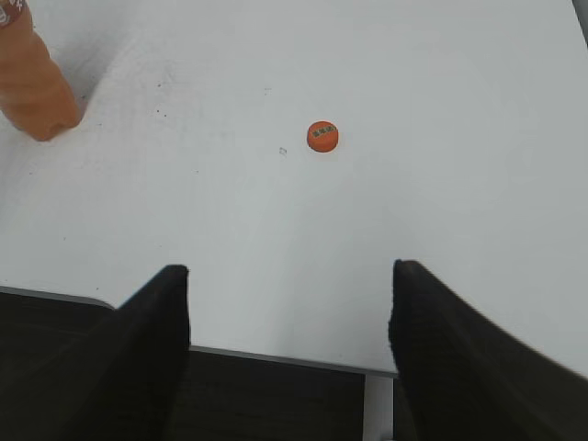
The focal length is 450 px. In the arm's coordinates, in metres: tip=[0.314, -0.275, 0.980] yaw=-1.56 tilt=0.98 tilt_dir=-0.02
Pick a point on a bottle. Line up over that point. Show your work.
Bottle: at (38, 100)
Spot straight below the gripper: (272, 410)
Offset right in the picture ≈ -0.199 m
Offset up in the picture ≈ 0.237 m
Picture right, in the arm's axes = (cos(yaw), sin(yaw)) = (cos(-1.56), sin(-1.56)) = (0.011, -1.000)
Picture up, in the arm's axes = (-sin(yaw), cos(yaw)) = (1.000, 0.011)
Move = offset right × picture right + offset up × picture up = -0.199 × (0.011, -1.000) + 0.237 × (1.000, 0.011) = (0.235, 0.202) m
Goal = tip + move = (0.314, -0.275) + (0.235, 0.202) = (0.549, -0.073) m
Length of the move = √(0.235² + 0.202²) = 0.310 m
Lined up before moving (within 0.02 m)? 0.310 ≥ 0.02, so no
